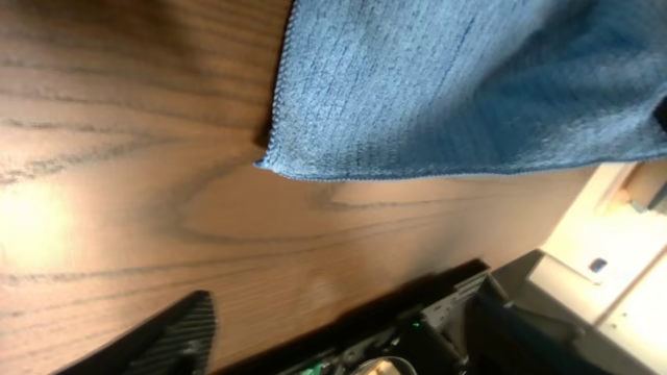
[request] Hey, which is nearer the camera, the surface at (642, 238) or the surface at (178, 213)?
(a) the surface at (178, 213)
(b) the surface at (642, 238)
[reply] (a)
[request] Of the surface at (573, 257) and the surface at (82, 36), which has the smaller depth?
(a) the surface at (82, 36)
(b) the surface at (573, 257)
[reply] (a)
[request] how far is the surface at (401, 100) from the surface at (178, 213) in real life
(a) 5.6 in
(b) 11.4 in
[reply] (a)
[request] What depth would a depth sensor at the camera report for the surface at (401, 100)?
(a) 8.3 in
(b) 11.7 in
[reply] (a)
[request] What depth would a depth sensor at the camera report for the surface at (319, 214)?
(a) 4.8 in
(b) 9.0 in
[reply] (b)
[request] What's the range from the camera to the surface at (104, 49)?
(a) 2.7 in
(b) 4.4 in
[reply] (b)
